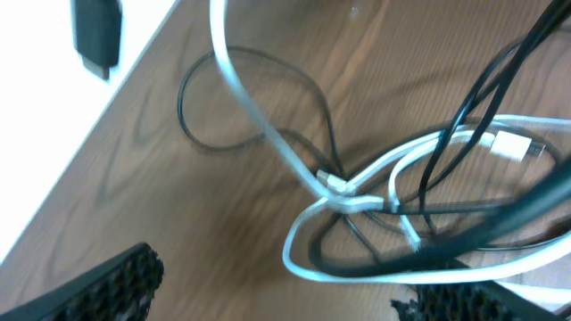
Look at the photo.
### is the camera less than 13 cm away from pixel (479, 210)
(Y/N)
N

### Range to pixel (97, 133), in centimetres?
roughly 42.6 cm

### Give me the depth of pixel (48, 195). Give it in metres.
roughly 0.411 m

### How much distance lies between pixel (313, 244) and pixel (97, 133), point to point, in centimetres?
roughly 36.1 cm

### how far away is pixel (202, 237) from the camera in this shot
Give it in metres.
roughly 0.316 m

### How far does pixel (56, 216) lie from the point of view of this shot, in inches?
roughly 15.4 in

